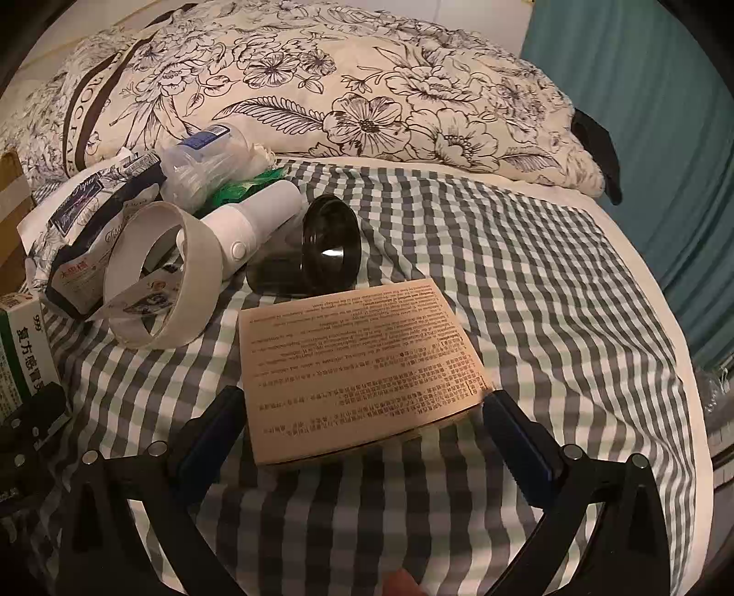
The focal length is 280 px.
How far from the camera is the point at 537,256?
21.1cm

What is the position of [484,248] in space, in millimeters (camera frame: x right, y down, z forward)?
(90, -46, 202)

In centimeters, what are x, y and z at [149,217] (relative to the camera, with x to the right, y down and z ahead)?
(-12.2, -5.0, 11.8)

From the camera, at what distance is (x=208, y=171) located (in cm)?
17.2

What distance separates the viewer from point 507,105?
291 mm

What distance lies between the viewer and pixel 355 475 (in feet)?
0.325

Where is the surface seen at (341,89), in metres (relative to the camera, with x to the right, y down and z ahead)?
(-0.030, -0.252, 0.255)

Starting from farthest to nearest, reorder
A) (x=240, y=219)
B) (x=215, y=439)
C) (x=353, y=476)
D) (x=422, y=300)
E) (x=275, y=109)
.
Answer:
1. (x=275, y=109)
2. (x=240, y=219)
3. (x=422, y=300)
4. (x=353, y=476)
5. (x=215, y=439)

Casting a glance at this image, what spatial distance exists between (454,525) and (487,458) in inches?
1.36

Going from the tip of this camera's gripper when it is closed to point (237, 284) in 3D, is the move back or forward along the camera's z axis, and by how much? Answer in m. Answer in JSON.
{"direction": "forward", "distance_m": 0.029}

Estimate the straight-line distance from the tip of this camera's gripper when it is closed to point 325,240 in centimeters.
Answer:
7.9

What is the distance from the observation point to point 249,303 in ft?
0.491

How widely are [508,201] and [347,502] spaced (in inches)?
11.59

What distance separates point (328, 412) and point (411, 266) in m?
0.112

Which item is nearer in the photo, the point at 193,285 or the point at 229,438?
the point at 229,438

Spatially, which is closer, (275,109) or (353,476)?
(353,476)

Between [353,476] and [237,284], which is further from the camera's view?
[237,284]

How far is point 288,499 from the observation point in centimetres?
8.8

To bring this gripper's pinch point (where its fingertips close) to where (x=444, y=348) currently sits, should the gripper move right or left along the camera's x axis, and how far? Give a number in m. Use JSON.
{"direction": "right", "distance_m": 0.032}

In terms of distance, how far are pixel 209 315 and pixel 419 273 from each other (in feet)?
0.406

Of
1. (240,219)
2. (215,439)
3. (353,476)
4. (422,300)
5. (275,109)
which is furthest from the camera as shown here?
(275,109)

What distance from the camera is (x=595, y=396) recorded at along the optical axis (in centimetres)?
12.8

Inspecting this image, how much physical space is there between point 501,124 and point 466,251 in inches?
9.60

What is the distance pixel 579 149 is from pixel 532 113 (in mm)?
134

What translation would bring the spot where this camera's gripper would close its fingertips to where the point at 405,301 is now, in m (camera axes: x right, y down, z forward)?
(0.017, -0.039, 0.001)

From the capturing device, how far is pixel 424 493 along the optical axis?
0.303 feet

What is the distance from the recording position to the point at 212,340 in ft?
0.434
